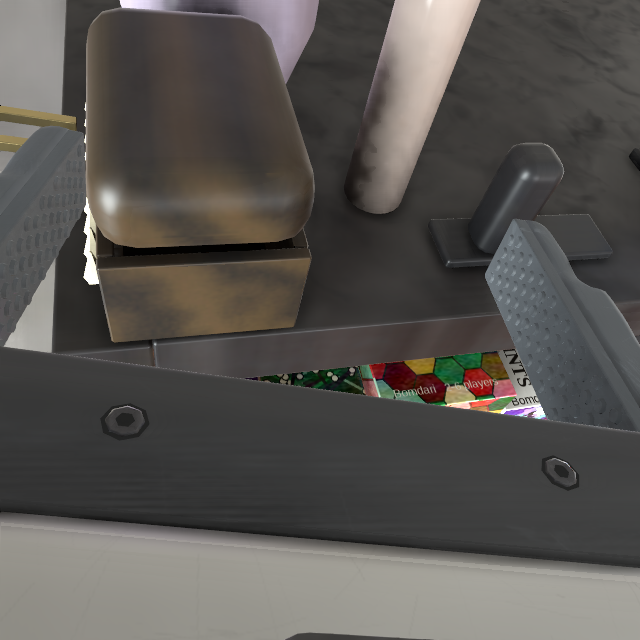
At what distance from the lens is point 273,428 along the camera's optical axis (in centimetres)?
6.3

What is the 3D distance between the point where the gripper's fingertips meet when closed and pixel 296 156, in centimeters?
4.4

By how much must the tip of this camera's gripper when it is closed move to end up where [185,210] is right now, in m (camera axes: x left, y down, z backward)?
(0.038, -0.005, -0.026)

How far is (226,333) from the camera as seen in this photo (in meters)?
0.237

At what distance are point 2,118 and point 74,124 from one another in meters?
0.024

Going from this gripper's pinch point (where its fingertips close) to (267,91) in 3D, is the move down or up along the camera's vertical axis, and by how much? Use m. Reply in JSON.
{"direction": "up", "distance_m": 0.053}

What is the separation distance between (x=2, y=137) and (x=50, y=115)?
0.070 ft

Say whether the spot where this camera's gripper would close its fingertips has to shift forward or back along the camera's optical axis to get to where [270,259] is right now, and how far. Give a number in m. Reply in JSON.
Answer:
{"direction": "forward", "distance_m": 0.054}

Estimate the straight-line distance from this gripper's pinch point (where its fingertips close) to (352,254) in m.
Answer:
0.128

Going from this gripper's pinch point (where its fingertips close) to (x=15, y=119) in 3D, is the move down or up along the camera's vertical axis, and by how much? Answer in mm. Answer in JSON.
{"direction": "up", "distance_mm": 43}

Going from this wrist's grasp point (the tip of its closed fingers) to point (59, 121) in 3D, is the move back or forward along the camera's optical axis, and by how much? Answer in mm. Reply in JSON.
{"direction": "forward", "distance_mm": 58}

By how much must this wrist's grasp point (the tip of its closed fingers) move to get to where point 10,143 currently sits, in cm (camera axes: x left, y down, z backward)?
(10.2, -3.1, -4.3)

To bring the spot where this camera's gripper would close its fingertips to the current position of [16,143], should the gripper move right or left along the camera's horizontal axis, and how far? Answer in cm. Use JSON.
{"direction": "left", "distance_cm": 10.0}

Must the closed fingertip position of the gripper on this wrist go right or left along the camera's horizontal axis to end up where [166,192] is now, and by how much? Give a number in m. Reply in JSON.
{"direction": "left", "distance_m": 0.043}

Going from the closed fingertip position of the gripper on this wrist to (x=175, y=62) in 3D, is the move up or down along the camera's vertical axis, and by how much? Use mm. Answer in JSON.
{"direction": "up", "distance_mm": 63}

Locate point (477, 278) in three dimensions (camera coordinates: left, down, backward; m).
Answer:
(-0.079, -0.021, -0.282)

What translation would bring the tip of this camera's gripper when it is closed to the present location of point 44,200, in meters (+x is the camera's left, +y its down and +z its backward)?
(0.051, 0.005, 0.038)

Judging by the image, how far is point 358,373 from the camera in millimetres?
403

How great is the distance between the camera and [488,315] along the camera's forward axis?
27.1cm
